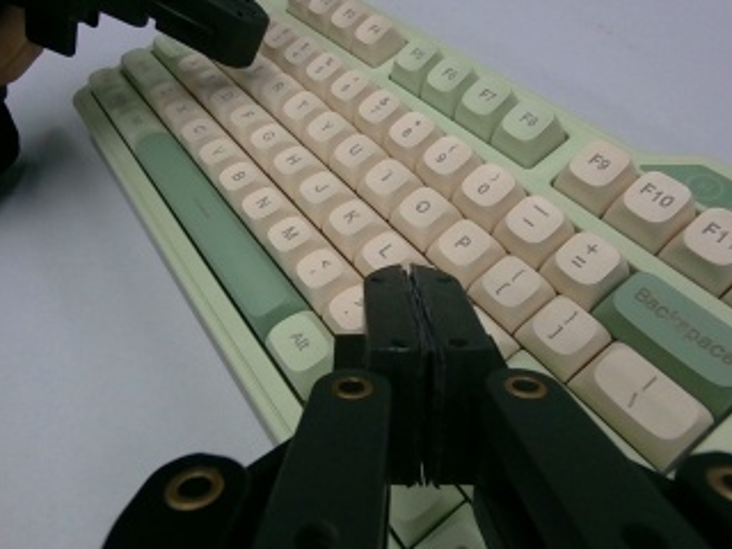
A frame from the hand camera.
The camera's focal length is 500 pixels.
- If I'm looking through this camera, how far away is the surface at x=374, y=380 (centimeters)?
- About 6.8 cm.
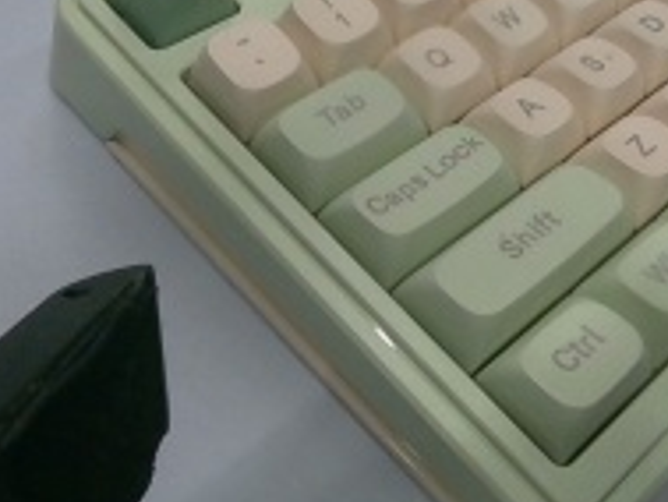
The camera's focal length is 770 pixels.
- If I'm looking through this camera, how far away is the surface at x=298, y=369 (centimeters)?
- About 14.1 cm.
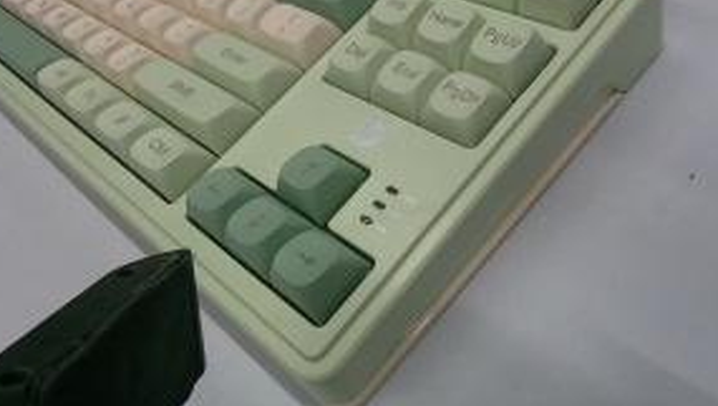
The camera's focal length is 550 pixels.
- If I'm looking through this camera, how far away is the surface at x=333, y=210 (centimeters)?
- About 13.9 cm.
